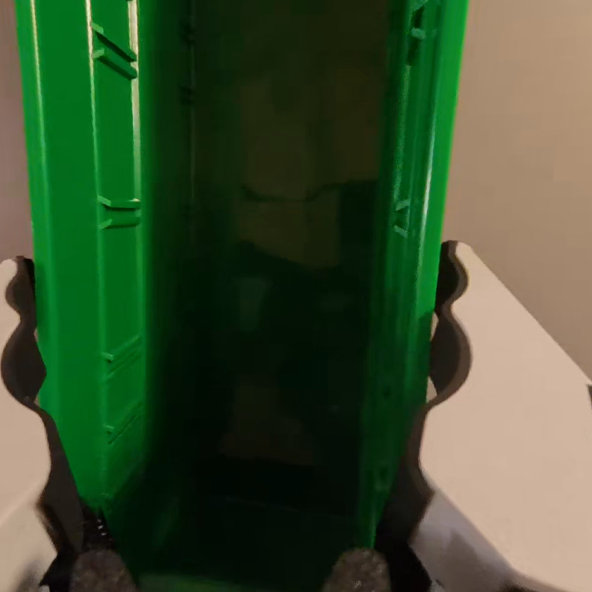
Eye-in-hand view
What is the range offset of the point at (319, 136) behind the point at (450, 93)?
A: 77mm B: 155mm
A
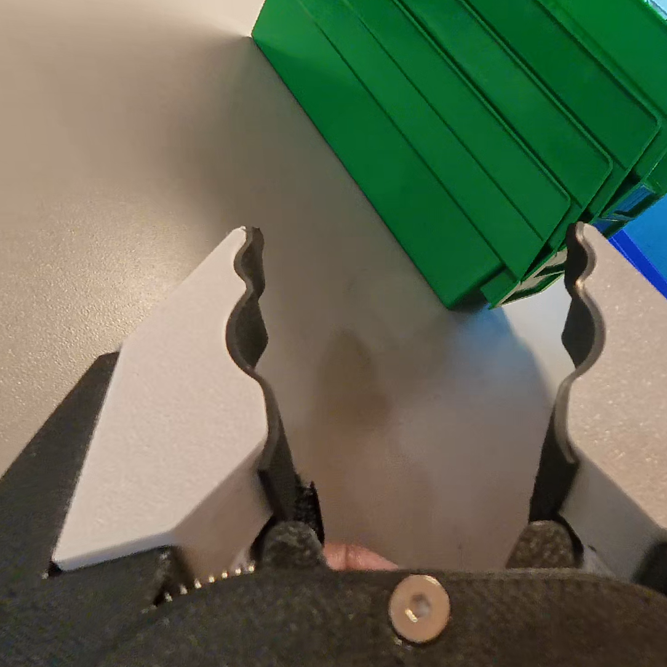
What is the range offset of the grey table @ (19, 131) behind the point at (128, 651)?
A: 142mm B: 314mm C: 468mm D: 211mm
A
